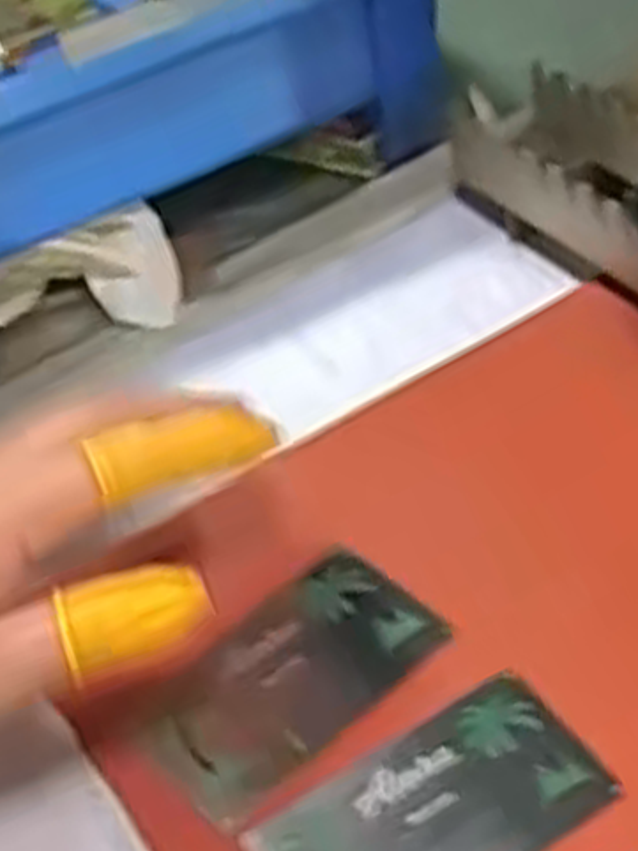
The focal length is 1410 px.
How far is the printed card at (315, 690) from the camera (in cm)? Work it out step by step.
Opposite edges: (178, 785), (400, 585)
Actual size ~ 8.3 cm
Size in the image = sqrt((400 - 178)**2 + (785 - 585)**2) = 299 px
Depth = focal length * actual size / size in the image = 1410 * 8.3 / 299 = 39.1 cm
